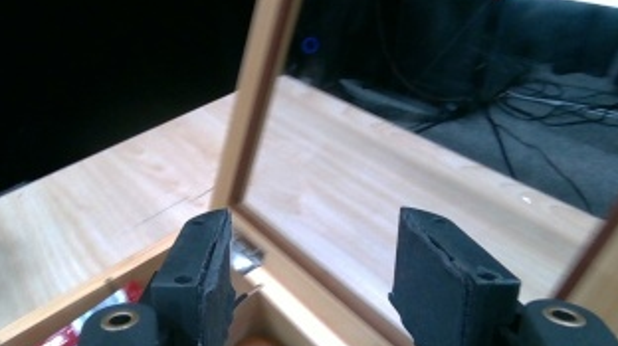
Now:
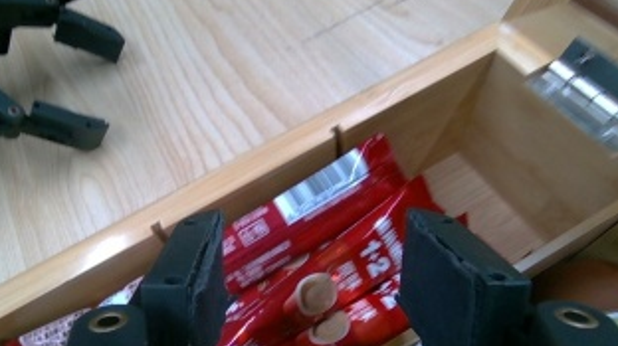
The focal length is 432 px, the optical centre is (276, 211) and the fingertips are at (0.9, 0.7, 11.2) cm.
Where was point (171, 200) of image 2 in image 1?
[13, 325]
